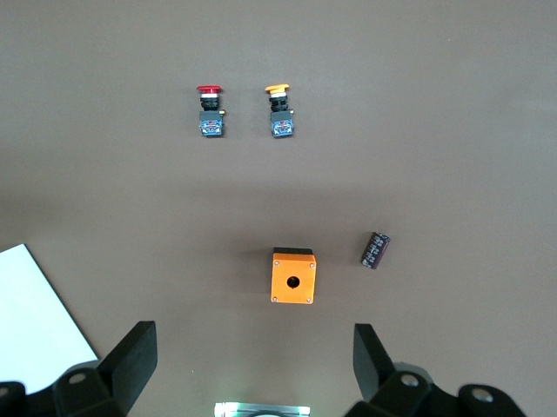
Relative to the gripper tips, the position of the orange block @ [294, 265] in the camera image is higher.
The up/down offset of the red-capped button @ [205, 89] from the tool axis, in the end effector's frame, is 205 millimeters up.
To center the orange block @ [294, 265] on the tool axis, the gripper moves 37 millimeters to the right and 78 millimeters down.
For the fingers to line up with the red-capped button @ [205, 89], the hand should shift 102 millimeters to the left.
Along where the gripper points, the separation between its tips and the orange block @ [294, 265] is 389 millimeters.
